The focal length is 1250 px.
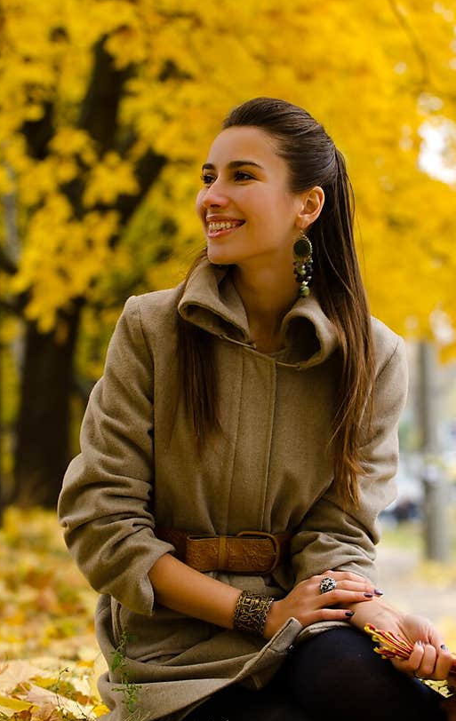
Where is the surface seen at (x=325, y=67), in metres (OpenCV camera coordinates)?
(0.61, -1.84, 7.83)

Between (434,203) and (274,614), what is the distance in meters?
8.08

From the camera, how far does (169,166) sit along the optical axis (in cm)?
1196

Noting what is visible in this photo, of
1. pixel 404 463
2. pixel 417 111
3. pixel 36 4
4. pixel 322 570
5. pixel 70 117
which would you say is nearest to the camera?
pixel 322 570

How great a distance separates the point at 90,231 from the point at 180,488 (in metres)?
7.93

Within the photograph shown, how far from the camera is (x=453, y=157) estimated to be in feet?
37.0

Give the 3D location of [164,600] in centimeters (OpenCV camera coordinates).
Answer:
(-15, 56, 292)

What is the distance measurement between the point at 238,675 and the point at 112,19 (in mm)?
5545

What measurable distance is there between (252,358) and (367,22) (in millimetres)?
5504

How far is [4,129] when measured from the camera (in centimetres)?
907

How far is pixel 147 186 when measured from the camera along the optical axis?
11.5 meters

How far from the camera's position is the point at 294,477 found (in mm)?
3024

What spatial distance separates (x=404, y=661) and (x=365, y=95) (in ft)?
20.1

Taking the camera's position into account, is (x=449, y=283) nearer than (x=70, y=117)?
Yes

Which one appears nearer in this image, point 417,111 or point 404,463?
point 417,111

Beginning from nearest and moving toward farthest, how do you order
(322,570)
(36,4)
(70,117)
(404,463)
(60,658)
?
1. (322,570)
2. (60,658)
3. (36,4)
4. (70,117)
5. (404,463)

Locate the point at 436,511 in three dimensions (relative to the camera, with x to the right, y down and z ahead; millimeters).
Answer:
(2793, 2023, 16806)

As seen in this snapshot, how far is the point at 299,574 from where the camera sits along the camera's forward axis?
3.00 m

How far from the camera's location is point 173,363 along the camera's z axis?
3.01 meters

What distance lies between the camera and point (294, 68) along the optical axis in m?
7.74

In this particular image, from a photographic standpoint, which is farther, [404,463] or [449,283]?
[404,463]

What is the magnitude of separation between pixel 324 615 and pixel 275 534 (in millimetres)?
297

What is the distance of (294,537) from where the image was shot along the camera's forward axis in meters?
3.05
